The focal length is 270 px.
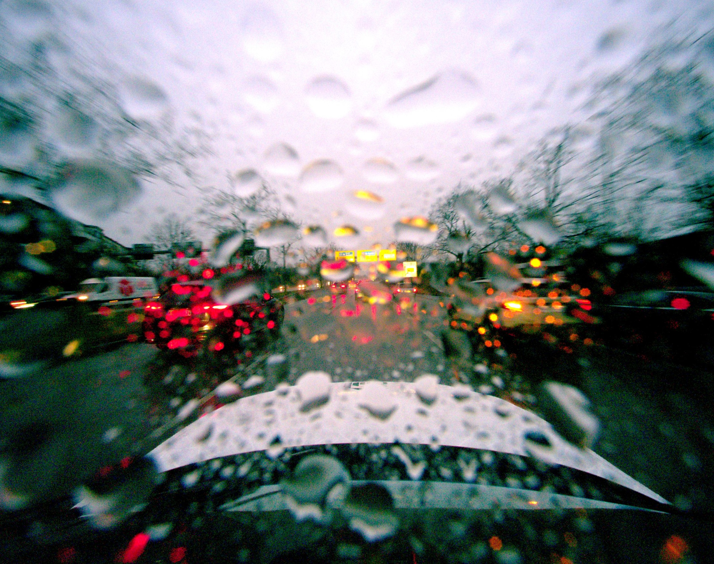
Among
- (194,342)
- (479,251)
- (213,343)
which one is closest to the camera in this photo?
(194,342)

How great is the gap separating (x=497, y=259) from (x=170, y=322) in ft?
94.4

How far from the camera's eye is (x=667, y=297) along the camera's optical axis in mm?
5280

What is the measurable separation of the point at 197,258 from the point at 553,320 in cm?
3815

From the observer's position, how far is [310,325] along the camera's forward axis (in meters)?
9.68

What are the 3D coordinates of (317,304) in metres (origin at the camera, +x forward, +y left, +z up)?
(47.16, 7.92, -4.14)

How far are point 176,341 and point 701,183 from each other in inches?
796

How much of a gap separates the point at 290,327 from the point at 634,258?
18.1 meters

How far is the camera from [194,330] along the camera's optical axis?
4751 mm

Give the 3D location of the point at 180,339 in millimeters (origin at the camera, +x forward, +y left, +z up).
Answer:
(4669, 3177, -1012)

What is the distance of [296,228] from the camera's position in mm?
34534

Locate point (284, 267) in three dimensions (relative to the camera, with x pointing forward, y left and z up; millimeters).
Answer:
(33978, 9815, 1608)

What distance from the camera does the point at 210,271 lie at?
60879mm

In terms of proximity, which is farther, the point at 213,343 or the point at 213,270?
the point at 213,270

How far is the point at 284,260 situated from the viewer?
34.0 m

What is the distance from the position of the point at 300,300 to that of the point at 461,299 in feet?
59.4

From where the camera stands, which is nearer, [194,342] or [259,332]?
[194,342]

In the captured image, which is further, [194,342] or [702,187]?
[702,187]

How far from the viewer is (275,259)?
31.0m

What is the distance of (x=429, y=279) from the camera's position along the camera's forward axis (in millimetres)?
46896

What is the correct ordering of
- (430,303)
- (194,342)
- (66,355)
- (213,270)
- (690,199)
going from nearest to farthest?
(194,342) → (66,355) → (690,199) → (430,303) → (213,270)

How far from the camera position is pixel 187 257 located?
33864 mm

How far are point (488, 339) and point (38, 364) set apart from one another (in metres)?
8.52
